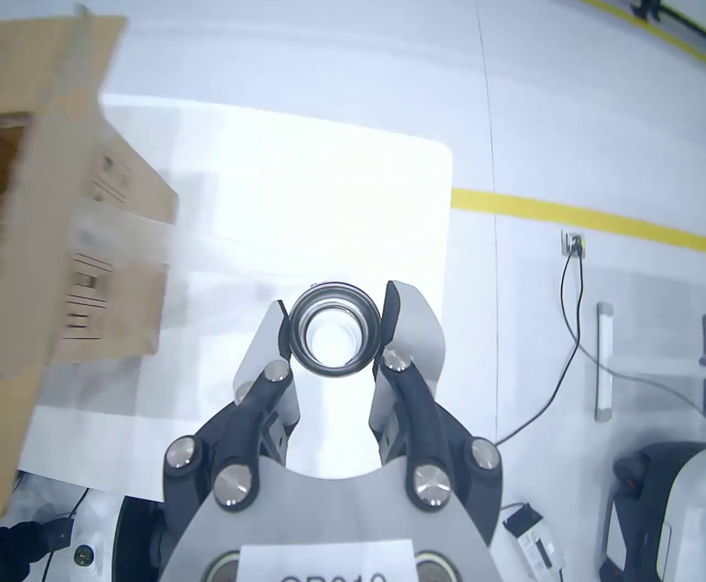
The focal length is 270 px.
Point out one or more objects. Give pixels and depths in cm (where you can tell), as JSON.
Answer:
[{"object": "shiny metal cup", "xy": [363, 322], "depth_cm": 11.2}, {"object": "box", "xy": [83, 249]}]

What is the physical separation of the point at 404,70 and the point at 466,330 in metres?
1.255

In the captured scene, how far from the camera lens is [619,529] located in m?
0.951

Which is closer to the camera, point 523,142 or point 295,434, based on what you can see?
point 295,434

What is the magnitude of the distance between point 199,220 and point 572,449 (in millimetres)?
1479

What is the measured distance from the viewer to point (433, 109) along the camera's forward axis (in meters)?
1.220

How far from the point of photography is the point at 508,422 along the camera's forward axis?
1004mm

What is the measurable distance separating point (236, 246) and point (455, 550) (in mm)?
397

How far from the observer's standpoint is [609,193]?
4.137ft

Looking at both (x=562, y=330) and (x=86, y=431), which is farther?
(x=562, y=330)

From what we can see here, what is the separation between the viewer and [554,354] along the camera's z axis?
1078mm

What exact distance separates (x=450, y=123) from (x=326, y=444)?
141.2cm

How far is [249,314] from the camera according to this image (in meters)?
0.374

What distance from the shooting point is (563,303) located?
1132 mm

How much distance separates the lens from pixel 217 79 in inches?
44.32

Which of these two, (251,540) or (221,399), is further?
(221,399)

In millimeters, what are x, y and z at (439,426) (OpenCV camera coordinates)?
(25, 37, 74)

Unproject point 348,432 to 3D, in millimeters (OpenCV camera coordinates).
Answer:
(2, 194, 367)
